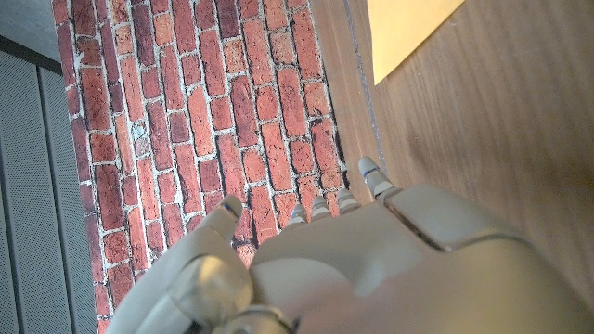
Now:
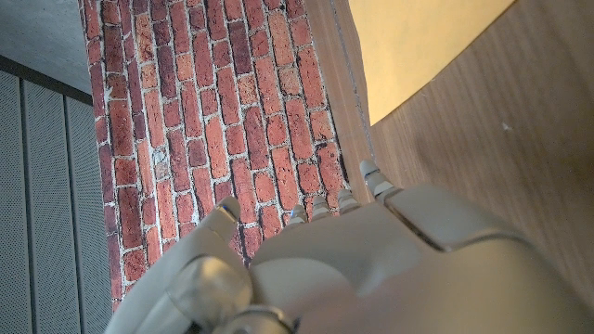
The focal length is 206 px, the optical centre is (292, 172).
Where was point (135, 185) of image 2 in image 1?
[113, 162]
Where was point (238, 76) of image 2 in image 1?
[223, 40]
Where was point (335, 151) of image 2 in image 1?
[331, 128]
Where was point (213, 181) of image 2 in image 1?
[197, 159]
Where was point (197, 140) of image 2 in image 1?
[178, 113]
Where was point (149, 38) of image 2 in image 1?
out of view
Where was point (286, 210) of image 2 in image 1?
[277, 190]
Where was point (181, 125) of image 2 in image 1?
[161, 96]
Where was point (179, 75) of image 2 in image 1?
[157, 39]
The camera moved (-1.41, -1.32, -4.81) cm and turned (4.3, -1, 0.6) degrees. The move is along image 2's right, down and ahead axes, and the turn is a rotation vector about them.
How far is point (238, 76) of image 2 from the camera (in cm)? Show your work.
In image 1: (223, 40)
Lens distortion: small, but non-square pixels can throw off triangulation
Estimated depth: about 68.5 cm
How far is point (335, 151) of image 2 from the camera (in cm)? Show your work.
In image 1: (331, 128)
Lens distortion: small
With the camera's turn undone = (331, 128) rotated by (-4.3, 1, -0.6) degrees = (334, 143)
Parallax in y = 143 - 151 = -8 px, too small to triangulate
Estimated depth: about 62.6 cm
